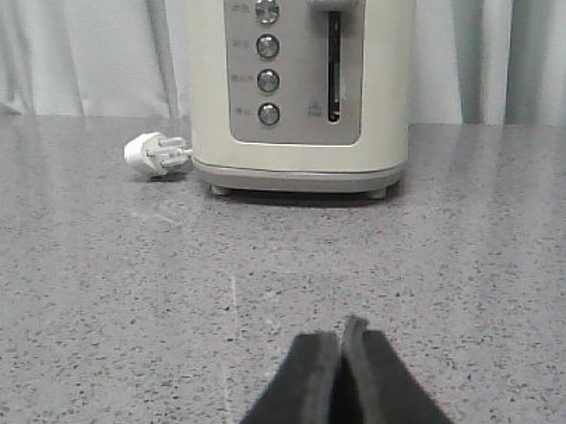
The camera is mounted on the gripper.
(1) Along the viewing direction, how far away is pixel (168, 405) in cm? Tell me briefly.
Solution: Depth: 26.0 cm.
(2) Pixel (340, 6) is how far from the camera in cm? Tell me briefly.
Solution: Somewhere near 38.6 cm.
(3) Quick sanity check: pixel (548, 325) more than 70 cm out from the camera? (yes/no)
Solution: No
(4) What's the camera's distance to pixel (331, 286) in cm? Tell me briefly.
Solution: Estimated at 34.7 cm.
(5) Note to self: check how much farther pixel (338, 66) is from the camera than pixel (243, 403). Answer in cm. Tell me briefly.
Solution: About 15.2 cm further away.
